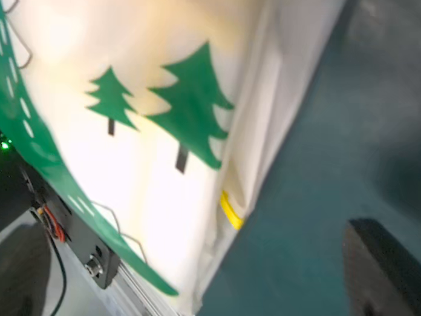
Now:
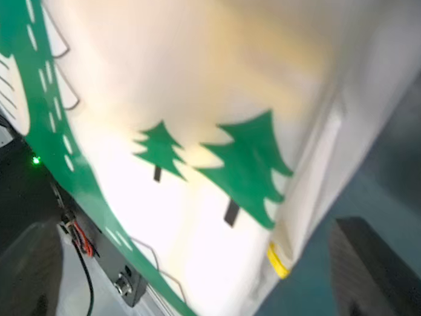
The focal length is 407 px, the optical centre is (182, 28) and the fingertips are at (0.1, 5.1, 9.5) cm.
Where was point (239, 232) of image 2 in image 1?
[189, 177]
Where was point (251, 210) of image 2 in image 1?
[199, 152]
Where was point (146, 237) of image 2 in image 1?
[104, 198]
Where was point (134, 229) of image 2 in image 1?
[92, 189]
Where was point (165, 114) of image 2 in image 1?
[112, 59]
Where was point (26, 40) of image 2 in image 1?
out of view
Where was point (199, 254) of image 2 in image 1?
[156, 208]
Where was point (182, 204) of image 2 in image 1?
[136, 156]
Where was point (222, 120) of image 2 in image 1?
[166, 60]
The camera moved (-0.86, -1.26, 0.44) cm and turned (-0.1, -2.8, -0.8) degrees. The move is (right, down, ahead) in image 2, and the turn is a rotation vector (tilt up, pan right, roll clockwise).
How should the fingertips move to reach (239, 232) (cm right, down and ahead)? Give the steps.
In image 1: (189, 177)
Lens distortion: small
Corrected for the turn = (189, 177) rotated by (0.1, 2.8, 0.8) degrees = (207, 177)
Parallax in y = 177 - 232 = -55 px
Pixels from centre = 177 - 28 = 149 px
Depth = (focal length * move down - pixels from centre * move ahead) / parallax = (407 * (-1.26) - 149 * 0.44) / (-55) = (-512.82 - 65.56) / (-55) = -578.38 / (-55) = 10.5 cm
Right of the camera ~ 1.5 cm
Down from the camera ~ 4.9 cm
Offset = (right, down, depth) - fingertips = (1.5, 4.9, 10.5) - (0.1, 5.1, 9.5) = (1.4, -0.2, 1.0) cm
Between the fingers? maybe
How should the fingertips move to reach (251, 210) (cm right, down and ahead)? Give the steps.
In image 1: (199, 152)
Lens distortion: small
Corrected for the turn = (199, 152) rotated by (0.1, 2.8, 0.8) degrees = (217, 152)
Parallax in y = 152 - 210 = -58 px
Pixels from centre = 152 - 28 = 124 px
Depth = (focal length * move down - pixels from centre * move ahead) / parallax = (407 * (-1.26) - 124 * 0.44) / (-58) = (-512.82 - 54.56) / (-58) = -567.38 / (-58) = 9.8 cm
Right of the camera ~ 1.7 cm
Down from the camera ~ 4.1 cm
Offset = (right, down, depth) - fingertips = (1.7, 4.1, 9.8) - (0.1, 5.1, 9.5) = (1.6, -1.0, 0.3) cm
Between the fingers? maybe
